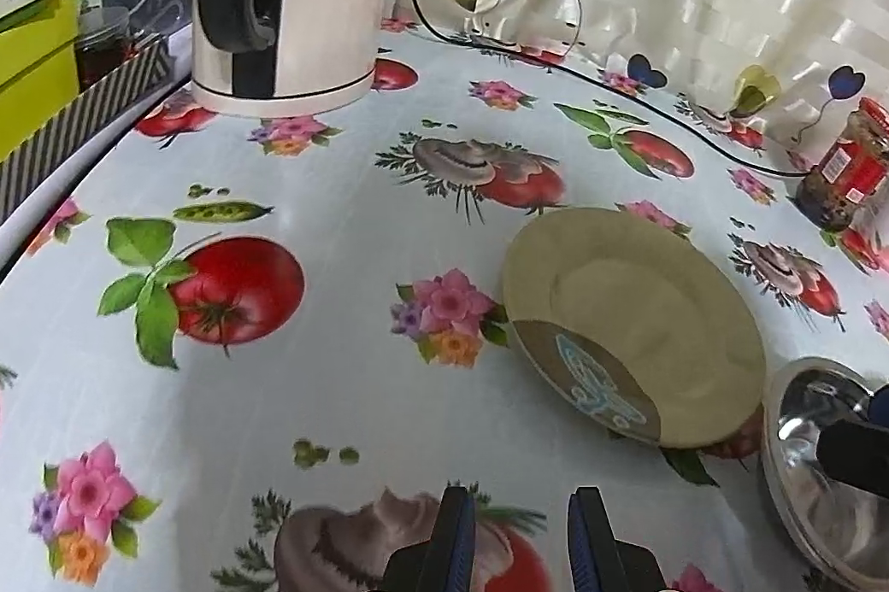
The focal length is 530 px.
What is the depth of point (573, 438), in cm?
22.4
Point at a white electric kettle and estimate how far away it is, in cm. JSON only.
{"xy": [313, 57], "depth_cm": 27.6}
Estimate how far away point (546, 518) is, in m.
0.200
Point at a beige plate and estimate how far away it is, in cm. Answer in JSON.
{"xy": [627, 319], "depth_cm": 26.8}
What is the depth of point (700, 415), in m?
0.236
